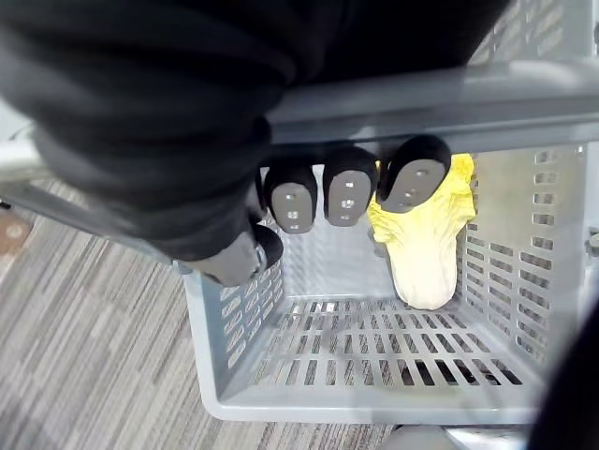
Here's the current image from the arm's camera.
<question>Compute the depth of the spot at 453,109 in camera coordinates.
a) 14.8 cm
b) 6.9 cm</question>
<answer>b</answer>
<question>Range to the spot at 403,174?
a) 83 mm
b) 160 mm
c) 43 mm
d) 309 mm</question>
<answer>a</answer>
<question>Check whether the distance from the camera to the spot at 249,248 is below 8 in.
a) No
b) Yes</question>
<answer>b</answer>
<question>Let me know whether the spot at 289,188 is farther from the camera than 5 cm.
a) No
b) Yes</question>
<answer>b</answer>
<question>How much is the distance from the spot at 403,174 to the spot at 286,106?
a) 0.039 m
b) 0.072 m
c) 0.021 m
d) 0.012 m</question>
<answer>a</answer>
